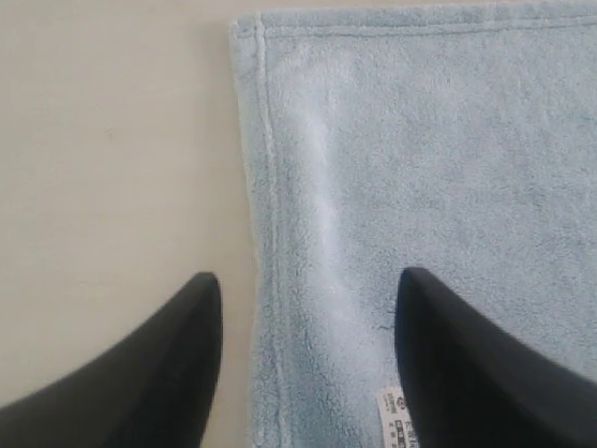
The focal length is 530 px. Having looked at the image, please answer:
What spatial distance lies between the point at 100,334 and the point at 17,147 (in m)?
0.133

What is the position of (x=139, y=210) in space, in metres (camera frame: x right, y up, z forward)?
(-0.092, 0.008, 0.310)

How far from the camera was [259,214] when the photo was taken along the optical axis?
30.8 cm

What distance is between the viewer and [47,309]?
0.952 feet

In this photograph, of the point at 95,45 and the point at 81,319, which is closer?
the point at 81,319

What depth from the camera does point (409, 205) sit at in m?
0.308

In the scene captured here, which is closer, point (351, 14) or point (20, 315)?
point (20, 315)

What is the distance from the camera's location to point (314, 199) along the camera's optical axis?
311 mm

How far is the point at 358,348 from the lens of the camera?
0.920ft

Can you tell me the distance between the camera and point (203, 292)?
0.347 ft

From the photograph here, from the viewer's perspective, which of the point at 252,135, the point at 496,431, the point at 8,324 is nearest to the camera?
the point at 496,431

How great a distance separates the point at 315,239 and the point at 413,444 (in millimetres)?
114

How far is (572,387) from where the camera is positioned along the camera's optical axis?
71mm

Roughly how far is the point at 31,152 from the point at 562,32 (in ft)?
1.173

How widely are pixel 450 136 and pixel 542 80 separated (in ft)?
0.256

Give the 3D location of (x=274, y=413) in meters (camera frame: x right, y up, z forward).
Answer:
(-0.012, -0.093, 0.270)

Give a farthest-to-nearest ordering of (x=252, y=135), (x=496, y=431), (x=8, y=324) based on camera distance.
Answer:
(x=252, y=135), (x=8, y=324), (x=496, y=431)

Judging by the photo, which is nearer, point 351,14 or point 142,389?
point 142,389

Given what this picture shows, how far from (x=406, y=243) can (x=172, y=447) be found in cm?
23.3

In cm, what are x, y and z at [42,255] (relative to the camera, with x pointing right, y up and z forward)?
(-14.3, -1.7, 30.1)

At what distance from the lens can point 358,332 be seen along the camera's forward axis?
28.3 centimetres

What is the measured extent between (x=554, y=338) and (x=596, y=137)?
0.132 metres

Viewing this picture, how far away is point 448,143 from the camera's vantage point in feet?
1.063
